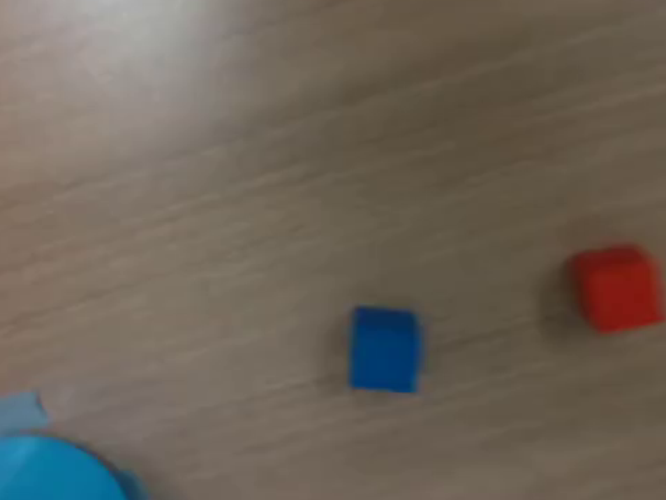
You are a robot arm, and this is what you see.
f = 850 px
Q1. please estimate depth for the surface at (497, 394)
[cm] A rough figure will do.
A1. I'd estimate 36 cm.

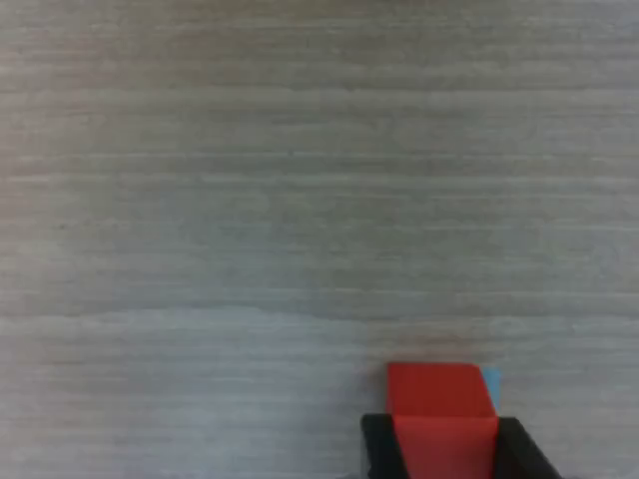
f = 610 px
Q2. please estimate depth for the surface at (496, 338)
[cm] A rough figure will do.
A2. I'd estimate 17 cm.

